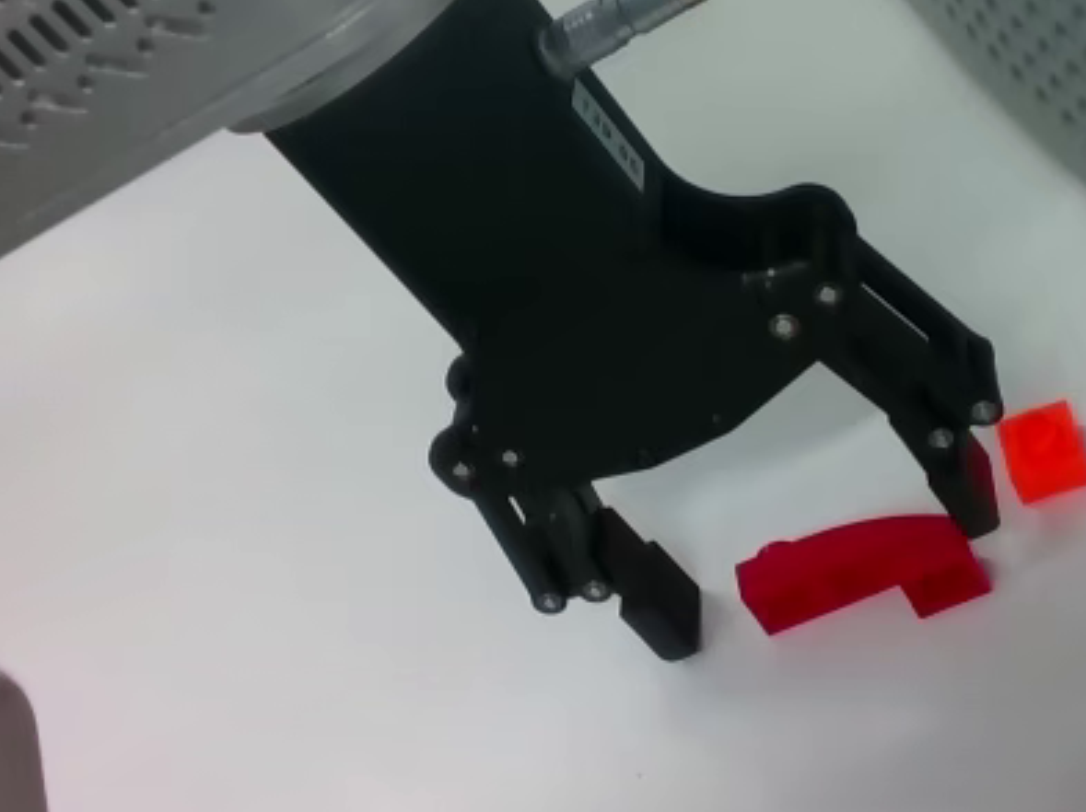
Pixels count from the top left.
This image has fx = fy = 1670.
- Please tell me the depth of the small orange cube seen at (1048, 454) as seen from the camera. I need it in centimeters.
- about 33.3 cm
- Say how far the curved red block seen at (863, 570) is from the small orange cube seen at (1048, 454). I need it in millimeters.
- about 44 mm
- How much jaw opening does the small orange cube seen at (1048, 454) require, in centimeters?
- about 1.6 cm
